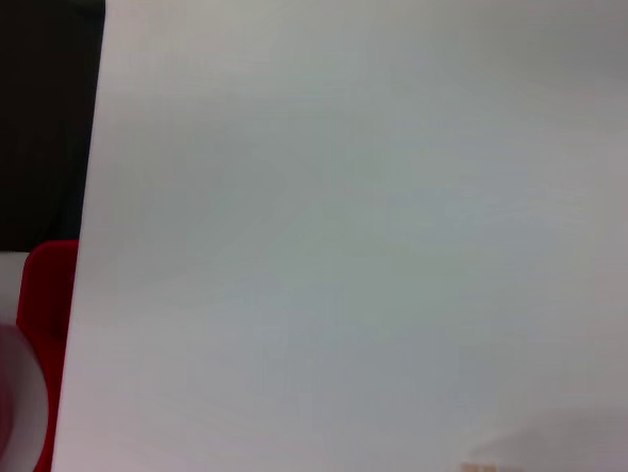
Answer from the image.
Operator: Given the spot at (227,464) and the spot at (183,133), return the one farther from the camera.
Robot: The spot at (183,133)
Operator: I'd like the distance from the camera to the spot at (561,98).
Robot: 219mm
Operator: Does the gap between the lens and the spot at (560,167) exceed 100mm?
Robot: Yes
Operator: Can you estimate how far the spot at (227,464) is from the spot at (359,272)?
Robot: 72mm
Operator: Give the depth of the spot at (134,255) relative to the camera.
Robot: 220mm
